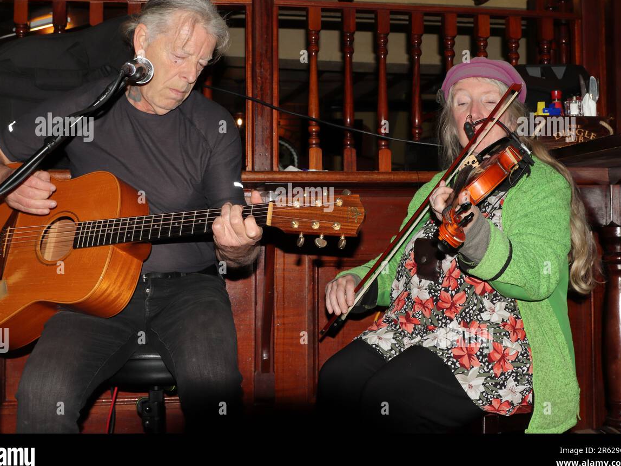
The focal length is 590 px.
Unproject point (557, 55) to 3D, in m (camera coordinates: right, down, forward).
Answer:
(1.17, -0.84, 2.80)

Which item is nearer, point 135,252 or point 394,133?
point 135,252

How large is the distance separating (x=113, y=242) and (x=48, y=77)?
91cm

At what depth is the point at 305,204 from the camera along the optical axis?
4.79 feet

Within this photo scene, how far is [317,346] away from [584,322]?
42.4 inches

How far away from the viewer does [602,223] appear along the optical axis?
2043 mm

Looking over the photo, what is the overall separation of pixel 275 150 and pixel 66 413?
49.2 inches

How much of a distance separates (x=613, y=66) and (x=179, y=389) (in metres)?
2.17

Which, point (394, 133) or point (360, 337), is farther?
point (394, 133)

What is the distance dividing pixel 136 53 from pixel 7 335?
0.93 m

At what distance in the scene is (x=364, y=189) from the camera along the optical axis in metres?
2.27

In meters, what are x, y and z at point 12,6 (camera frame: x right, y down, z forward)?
(-1.84, -1.39, 3.60)

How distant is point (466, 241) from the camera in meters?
1.27

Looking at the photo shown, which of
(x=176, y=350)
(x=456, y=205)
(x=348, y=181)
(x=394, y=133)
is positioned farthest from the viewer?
(x=394, y=133)

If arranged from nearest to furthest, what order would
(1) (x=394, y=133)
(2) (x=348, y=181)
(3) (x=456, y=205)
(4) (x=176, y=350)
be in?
(3) (x=456, y=205)
(4) (x=176, y=350)
(2) (x=348, y=181)
(1) (x=394, y=133)

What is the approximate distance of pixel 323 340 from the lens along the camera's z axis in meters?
2.32

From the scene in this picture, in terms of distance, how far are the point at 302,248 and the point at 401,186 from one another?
0.45m

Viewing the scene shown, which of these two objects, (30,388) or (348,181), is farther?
(348,181)

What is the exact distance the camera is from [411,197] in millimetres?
2362

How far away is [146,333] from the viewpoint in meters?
1.67

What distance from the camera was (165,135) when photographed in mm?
1818

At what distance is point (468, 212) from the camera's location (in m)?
1.24

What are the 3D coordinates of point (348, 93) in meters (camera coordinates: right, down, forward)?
(0.15, -0.57, 2.42)
